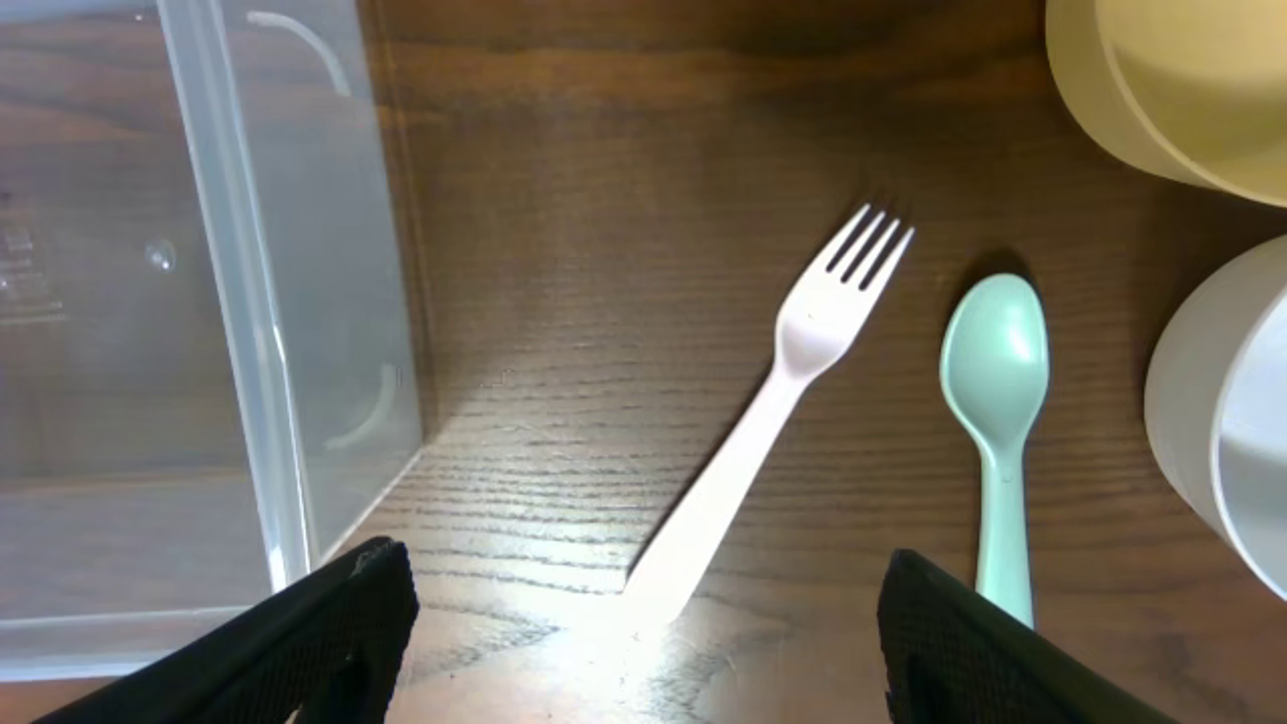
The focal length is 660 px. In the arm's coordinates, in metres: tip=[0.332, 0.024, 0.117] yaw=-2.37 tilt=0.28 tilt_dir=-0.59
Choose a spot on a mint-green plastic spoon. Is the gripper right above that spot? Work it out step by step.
Mint-green plastic spoon: at (994, 365)
Spot straight below the gripper: (662, 403)
Offset right in the image ≈ 0.105 m
Offset up in the image ≈ 0.016 m
Image right, in the arm's axes = (cos(yaw), sin(yaw)) = (cos(-2.37), sin(-2.37)) = (-0.717, -0.697)
Image up, in the arm's axes = (-sin(yaw), cos(yaw)) = (0.697, -0.717)
Move = offset right × image right + offset up × image up = 0.105 × (-0.717, -0.697) + 0.016 × (0.697, -0.717) = (-0.064, -0.085) m
Target = tip + move = (0.332, 0.024) + (-0.064, -0.085) = (0.268, -0.061) m
Distance to move = √((-0.064)² + (-0.085)²) = 0.106 m
Lined up (within 0.02 m)? 0.106 ≥ 0.02, so no
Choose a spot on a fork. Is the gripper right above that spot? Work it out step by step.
Fork: at (841, 282)
Spot straight below the gripper: (662, 403)
Offset right in the image ≈ 0.058 m
Offset up in the image ≈ 0.041 m
Image right, in the arm's axes = (cos(yaw), sin(yaw)) = (cos(-2.37), sin(-2.37)) = (-0.717, -0.697)
Image up, in the arm's axes = (-sin(yaw), cos(yaw)) = (0.697, -0.717)
Move = offset right × image right + offset up × image up = 0.058 × (-0.717, -0.697) + 0.041 × (0.697, -0.717) = (-0.013, -0.070) m
Target = tip + move = (0.332, 0.024) + (-0.013, -0.070) = (0.319, -0.046) m
Distance to move = √((-0.013)² + (-0.070)²) = 0.071 m
Lined up (within 0.02 m)? 0.071 ≥ 0.02, so no
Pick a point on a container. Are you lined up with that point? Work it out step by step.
Container: at (212, 415)
Spot straight below the gripper: (662, 403)
Offset right in the image ≈ -0.164 m
Offset up in the image ≈ -0.008 m
Image right, in the arm's axes = (cos(yaw), sin(yaw)) = (cos(-2.37), sin(-2.37)) = (-0.717, -0.697)
Image up, in the arm's axes = (-sin(yaw), cos(yaw)) = (0.697, -0.717)
Move = offset right × image right + offset up × image up = -0.164 × (-0.717, -0.697) + (-0.008) × (0.697, -0.717) = (0.112, 0.120) m
Target = tip + move = (0.332, 0.024) + (0.112, 0.120) = (0.444, 0.144) m
Distance to move = √(0.112² + 0.120²) = 0.164 m
Lined up (within 0.02 m)? 0.164 ≥ 0.02, so no
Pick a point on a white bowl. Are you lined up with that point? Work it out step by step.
White bowl: at (1217, 369)
Spot straight below the gripper: (662, 403)
Offset right in the image ≈ 0.148 m
Offset up in the image ≈ 0.020 m
Image right, in the arm's axes = (cos(yaw), sin(yaw)) = (cos(-2.37), sin(-2.37)) = (-0.717, -0.697)
Image up, in the arm's axes = (-sin(yaw), cos(yaw)) = (0.697, -0.717)
Move = offset right × image right + offset up × image up = 0.148 × (-0.717, -0.697) + 0.020 × (0.697, -0.717) = (-0.092, -0.117) m
Target = tip + move = (0.332, 0.024) + (-0.092, -0.117) = (0.240, -0.093) m
Distance to move = √((-0.092)² + (-0.117)²) = 0.149 m
Lined up (within 0.02 m)? 0.149 ≥ 0.02, so no
